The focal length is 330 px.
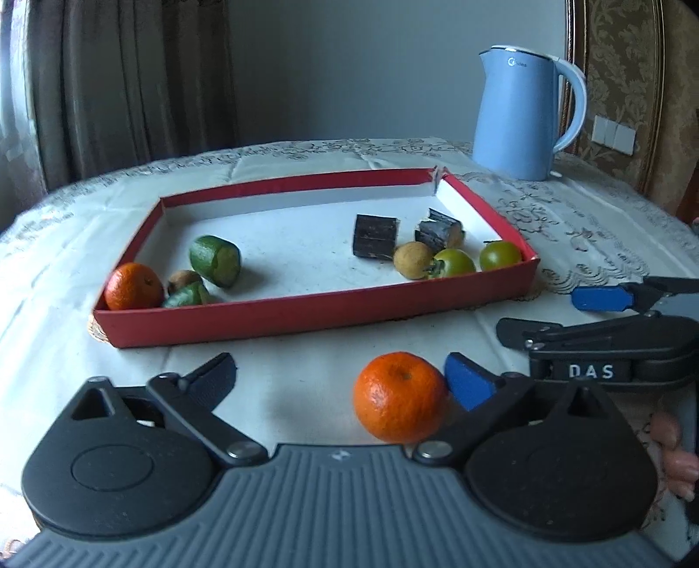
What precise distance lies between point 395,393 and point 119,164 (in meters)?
0.918

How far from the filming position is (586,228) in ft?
1.095

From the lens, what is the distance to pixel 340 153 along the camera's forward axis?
53.0 cm

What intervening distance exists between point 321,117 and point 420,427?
1216mm

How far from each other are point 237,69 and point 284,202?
3.604ft

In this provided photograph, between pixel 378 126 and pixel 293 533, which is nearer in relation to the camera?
pixel 293 533

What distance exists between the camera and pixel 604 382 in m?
0.094

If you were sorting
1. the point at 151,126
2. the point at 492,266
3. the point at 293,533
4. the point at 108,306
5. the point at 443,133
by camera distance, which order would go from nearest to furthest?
1. the point at 293,533
2. the point at 108,306
3. the point at 492,266
4. the point at 151,126
5. the point at 443,133

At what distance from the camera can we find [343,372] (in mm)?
176

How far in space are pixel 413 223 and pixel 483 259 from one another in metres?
0.098

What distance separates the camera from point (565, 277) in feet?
0.820

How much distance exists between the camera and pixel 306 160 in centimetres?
49.8

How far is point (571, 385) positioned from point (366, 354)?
0.402 feet

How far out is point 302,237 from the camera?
0.289 m

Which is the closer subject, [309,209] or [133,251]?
[133,251]

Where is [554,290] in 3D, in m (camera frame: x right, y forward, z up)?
(0.181, 0.235, -0.011)

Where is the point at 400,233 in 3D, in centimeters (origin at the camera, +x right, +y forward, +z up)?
(5.5, 29.9, 4.1)

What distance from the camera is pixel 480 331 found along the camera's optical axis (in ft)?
0.658

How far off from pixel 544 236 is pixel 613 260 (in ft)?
0.311

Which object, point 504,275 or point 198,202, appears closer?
point 504,275

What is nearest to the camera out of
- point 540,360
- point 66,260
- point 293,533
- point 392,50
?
point 293,533

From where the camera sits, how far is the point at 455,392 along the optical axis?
4.99 inches

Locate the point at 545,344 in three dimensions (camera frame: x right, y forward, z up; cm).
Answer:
(9.7, 13.1, -3.2)
